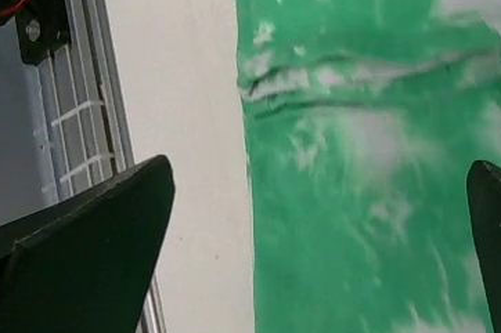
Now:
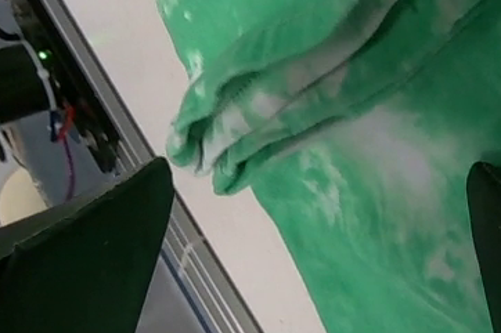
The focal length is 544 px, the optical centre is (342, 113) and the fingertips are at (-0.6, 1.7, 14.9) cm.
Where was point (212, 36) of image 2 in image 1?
[292, 21]
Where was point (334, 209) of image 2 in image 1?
[307, 161]
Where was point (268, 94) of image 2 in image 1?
[335, 73]
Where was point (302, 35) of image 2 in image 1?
[396, 55]
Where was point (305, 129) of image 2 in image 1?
[342, 101]
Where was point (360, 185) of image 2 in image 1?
[337, 151]
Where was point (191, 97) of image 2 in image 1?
[287, 51]
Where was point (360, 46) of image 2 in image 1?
[409, 74]
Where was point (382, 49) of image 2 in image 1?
[416, 81]
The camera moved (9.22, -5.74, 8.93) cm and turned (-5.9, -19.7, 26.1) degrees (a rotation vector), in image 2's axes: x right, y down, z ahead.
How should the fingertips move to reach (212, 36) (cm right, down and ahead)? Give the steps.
Match in image 1: (292, 21)
Lens distortion: small
Without the rotation = (292, 21) rotated by (5.9, 19.7, -26.1) degrees = (426, -48)
Shift in x = 426 − 212 = 214 px
Pixels from centre = 426 − 342 = 84 px
Depth = (focal length × move right − pixels from centre × move ahead) / shift = (544 × 9.22 − 84 × 8.93) / 214 = (5015.68 − 750.12) / 214 = 4265.56 / 214 = 19.9 cm
Right of the camera = (x − centre x) × depth / focal length = (212 − 342) × 19.9 / 544 = -4.8 cm
Down from the camera = (y − centre y) × depth / focal length = (36 − 113) × 19.9 / 544 = -2.8 cm
Offset = (right, down, depth) − fingertips = (-4.8, -2.8, 19.9) − (-0.6, 1.7, 14.9) = (-4.2, -4.5, 5.0) cm
Would the fingertips close on that exact spot? no
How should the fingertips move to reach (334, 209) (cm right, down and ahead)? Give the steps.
Match in image 1: (307, 161)
Lens distortion: small
Without the rotation = (307, 161) rotated by (5.9, 19.7, -26.1) degrees = (505, 75)
Shift in x = 505 − 334 = 171 px
Pixels from centre = 505 − 342 = 163 px
Depth = (focal length × move right − pixels from centre × move ahead) / shift = (544 × 9.22 − 163 × 8.93) / 171 = (5015.68 − 1455.59) / 171 = 3560.09 / 171 = 20.8 cm
Right of the camera = (x − centre x) × depth / focal length = (334 − 342) × 20.8 / 544 = -0.3 cm
Down from the camera = (y − centre y) × depth / focal length = (209 − 113) × 20.8 / 544 = 3.7 cm
Offset = (right, down, depth) − fingertips = (-0.3, 3.7, 20.8) − (-0.6, 1.7, 14.9) = (0.3, 2.0, 5.9) cm
Would the fingertips close on that exact spot? no
